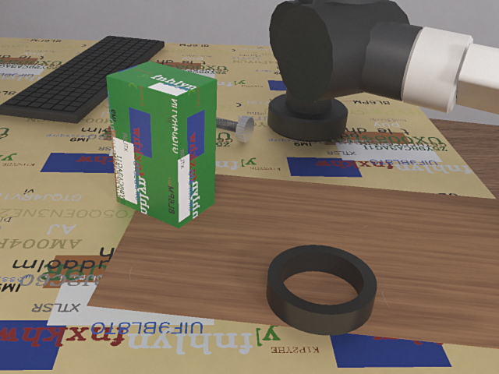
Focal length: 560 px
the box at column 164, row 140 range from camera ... 22.3 in
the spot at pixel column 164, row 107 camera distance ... 21.5 in
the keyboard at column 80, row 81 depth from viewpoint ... 37.4 in
